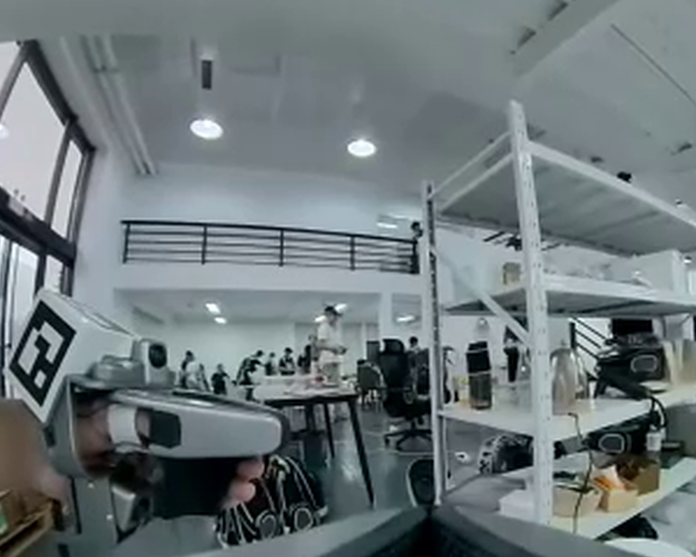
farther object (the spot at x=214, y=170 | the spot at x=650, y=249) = The spot at x=214, y=170
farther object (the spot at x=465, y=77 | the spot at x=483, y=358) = The spot at x=465, y=77
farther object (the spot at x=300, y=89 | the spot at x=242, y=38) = The spot at x=300, y=89
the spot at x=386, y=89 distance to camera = 516cm
